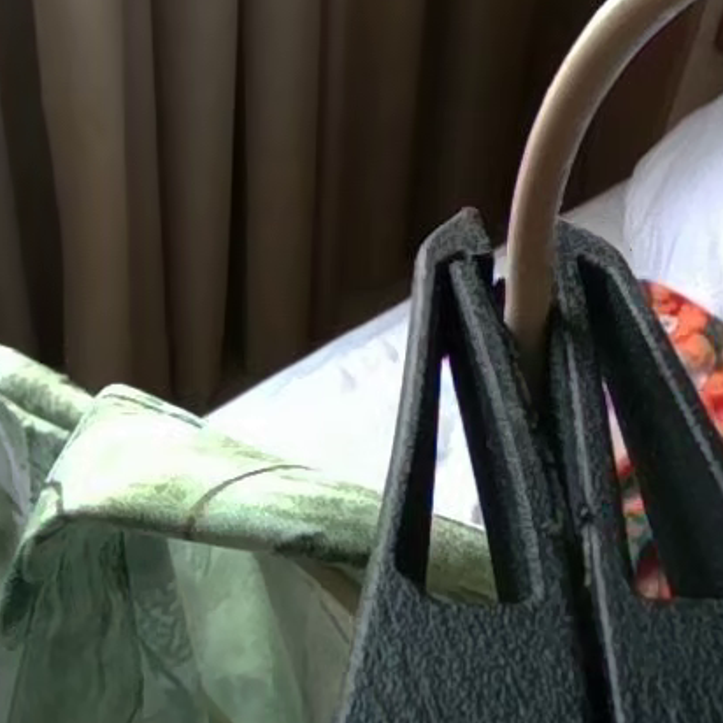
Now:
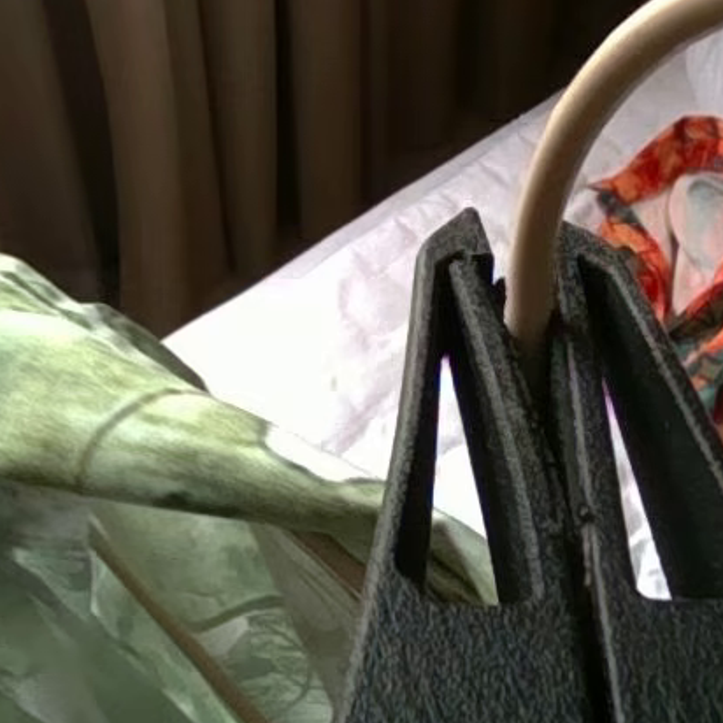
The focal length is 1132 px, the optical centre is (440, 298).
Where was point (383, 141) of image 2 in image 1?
[331, 284]
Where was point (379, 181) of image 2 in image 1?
[326, 320]
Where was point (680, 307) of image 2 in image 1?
hidden
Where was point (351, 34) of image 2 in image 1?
[308, 177]
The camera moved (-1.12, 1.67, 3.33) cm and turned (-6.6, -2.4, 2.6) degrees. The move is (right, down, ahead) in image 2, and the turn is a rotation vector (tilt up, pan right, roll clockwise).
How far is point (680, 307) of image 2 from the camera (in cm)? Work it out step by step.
Match in image 1: hidden, so can't triangulate
Depth ≈ 105.3 cm
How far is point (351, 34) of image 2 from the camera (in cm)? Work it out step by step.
Match in image 1: (308, 177)
Lens distortion: small
With the camera's turn undone = (308, 177) rotated by (6.6, 2.4, -2.6) degrees = (345, 49)
Shift in y = 49 - 34 = 15 px
Pixels from centre = 49 - 298 = -249 px
Depth = (focal length * move down - pixels from centre * move ahead) / shift = (1132 * 1.67 - (-249) * 3.33) / 15 = (1890.44 - (-829.17)) / 15 = 2719.61 / 15 = 181.3 cm
